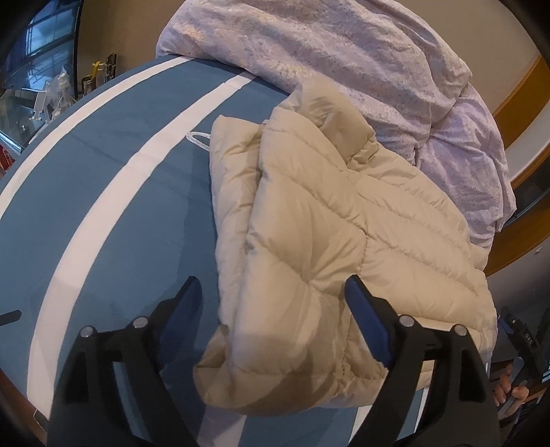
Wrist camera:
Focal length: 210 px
Of the spot at pixel (163, 75) and the bed at (102, 192), the one farther from the camera is the spot at pixel (163, 75).
The depth of the spot at pixel (201, 172) exceeds that of the spot at pixel (211, 241) by 2.6 cm.
The spot at pixel (117, 359) and the spot at pixel (242, 210) differ in depth, and the closer of them is the spot at pixel (117, 359).
